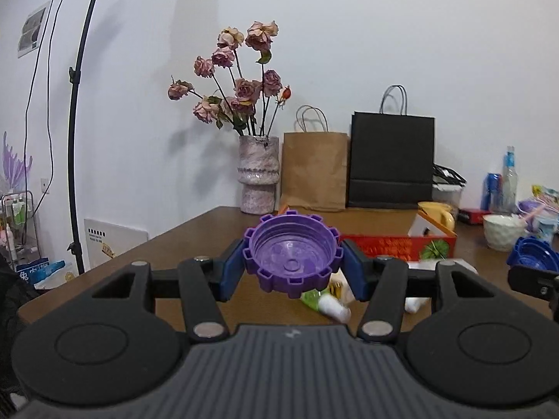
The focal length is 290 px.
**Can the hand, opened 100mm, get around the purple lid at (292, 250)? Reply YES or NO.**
YES

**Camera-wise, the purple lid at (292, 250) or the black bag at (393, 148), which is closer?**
purple lid

